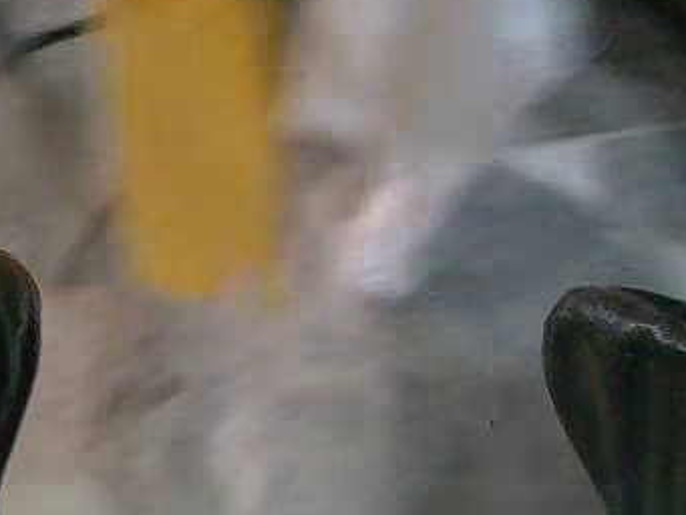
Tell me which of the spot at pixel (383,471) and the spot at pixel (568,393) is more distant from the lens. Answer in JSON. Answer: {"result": "spot at pixel (383,471)"}
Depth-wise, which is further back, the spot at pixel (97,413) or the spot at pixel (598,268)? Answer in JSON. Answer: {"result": "spot at pixel (598,268)"}
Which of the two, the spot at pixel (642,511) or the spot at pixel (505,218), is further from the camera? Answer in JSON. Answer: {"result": "spot at pixel (505,218)"}
